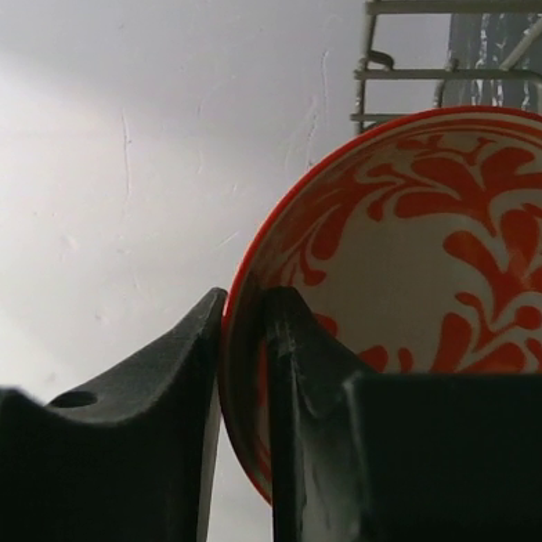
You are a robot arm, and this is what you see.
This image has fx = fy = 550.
Along the line the hand is pointing, how far ahead of the fingertips does the orange-red bowl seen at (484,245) lie?
[A] 2.7 in
[B] 5.7 in
[C] 0.6 in
[D] 1.3 in

[C] 0.6 in

The orange-red bowl right of the gripper?
[A] No
[B] Yes

[B] Yes

